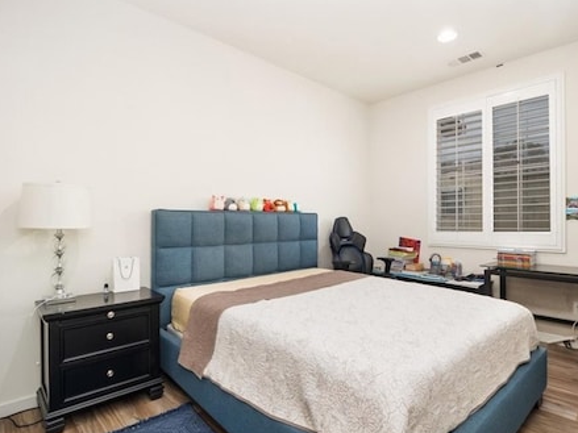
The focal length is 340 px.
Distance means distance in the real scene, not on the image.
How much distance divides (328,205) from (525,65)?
104 inches

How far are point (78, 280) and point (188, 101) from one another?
65.9 inches

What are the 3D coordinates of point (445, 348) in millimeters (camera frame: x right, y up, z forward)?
(691, -576, 1406)

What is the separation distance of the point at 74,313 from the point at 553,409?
3.00 m

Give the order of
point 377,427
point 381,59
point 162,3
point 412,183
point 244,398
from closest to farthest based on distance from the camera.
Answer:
point 377,427 < point 244,398 < point 162,3 < point 381,59 < point 412,183

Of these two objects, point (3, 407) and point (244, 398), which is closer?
point (244, 398)

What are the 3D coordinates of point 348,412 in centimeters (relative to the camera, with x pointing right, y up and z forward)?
(22, -72, 121)

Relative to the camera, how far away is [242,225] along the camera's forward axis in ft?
10.8

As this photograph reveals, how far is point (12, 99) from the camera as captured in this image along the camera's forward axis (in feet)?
7.80

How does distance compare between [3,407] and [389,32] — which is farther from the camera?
[389,32]

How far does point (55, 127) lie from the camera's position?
8.24 ft

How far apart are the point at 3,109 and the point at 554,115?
4452 millimetres

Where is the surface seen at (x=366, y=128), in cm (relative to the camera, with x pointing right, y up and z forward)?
(115, 128, 482)

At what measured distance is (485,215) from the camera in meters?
3.58

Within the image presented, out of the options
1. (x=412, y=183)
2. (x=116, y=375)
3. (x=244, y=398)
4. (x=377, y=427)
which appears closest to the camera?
(x=377, y=427)

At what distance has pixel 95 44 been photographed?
267cm

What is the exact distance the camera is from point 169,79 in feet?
9.87

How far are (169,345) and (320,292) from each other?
1108 mm

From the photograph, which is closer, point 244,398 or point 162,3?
point 244,398

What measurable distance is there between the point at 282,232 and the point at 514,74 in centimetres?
296

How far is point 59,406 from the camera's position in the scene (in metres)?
2.08

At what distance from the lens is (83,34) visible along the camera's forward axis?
8.60 feet

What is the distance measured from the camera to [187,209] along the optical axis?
3.09 meters
